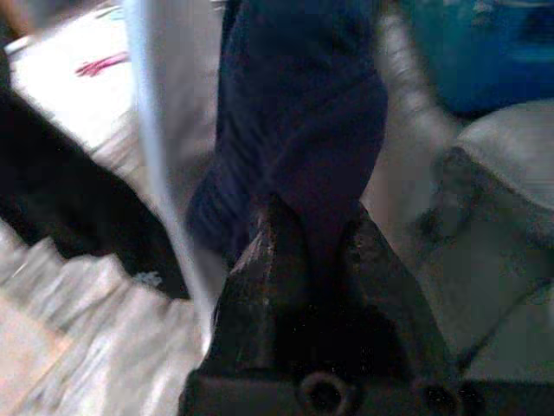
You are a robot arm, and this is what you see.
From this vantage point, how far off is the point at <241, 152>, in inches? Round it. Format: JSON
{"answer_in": 4}
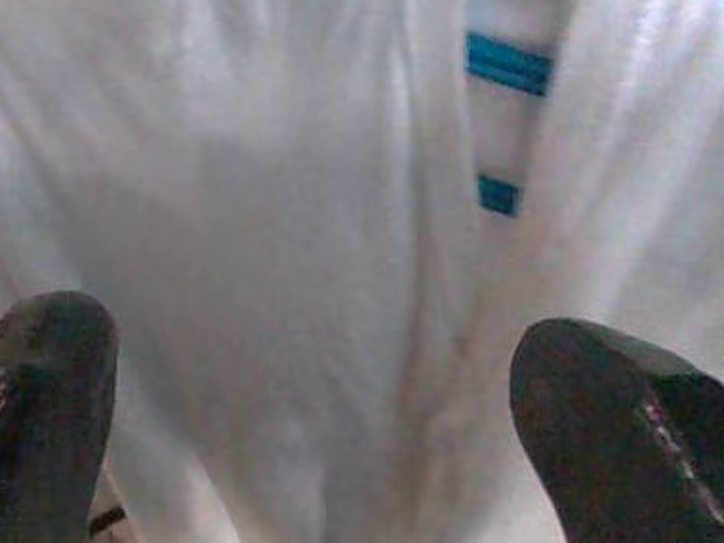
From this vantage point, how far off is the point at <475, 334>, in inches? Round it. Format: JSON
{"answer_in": 10}
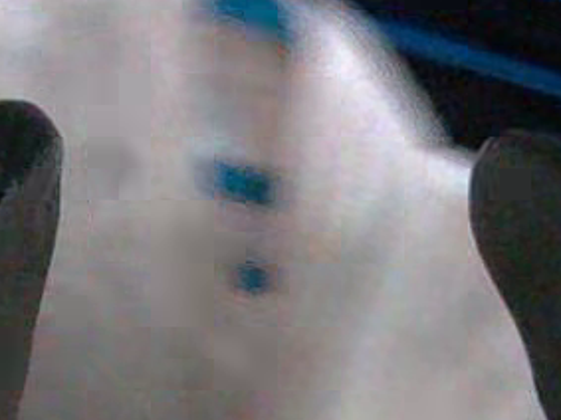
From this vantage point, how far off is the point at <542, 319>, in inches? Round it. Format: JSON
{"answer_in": 4}
